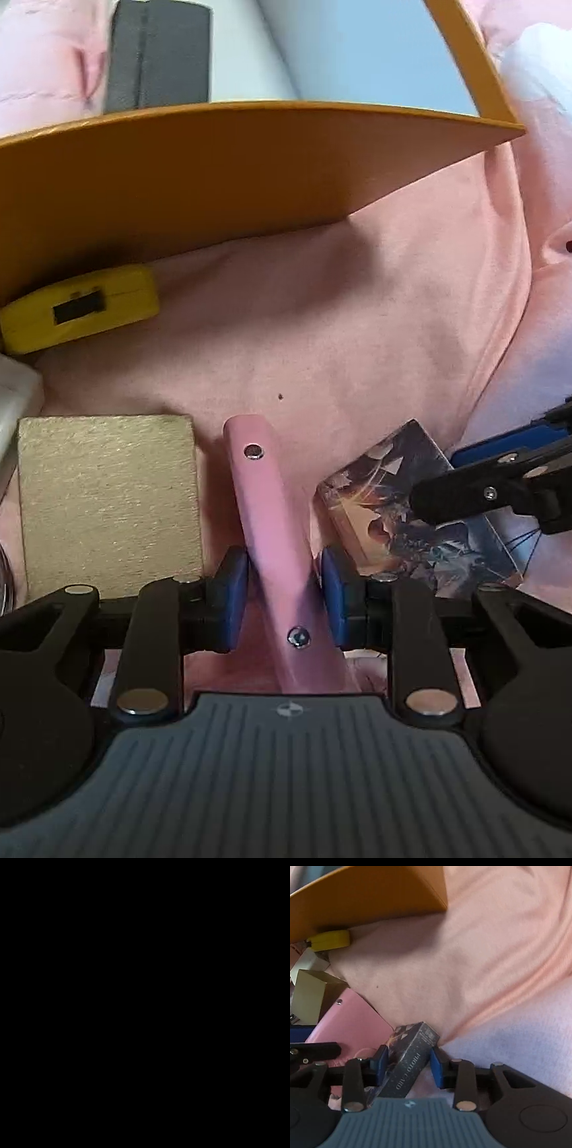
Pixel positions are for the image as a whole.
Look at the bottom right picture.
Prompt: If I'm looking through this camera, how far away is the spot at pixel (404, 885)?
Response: Approx. 10.9 cm

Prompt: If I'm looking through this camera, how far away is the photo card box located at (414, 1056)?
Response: Approx. 13.8 cm

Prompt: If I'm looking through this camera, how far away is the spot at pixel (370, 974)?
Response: Approx. 20.6 cm

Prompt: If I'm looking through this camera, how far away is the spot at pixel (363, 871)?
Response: Approx. 8.3 cm

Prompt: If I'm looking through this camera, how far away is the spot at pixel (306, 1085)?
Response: Approx. 6.9 cm

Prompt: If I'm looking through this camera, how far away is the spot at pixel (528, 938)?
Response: Approx. 14.2 cm

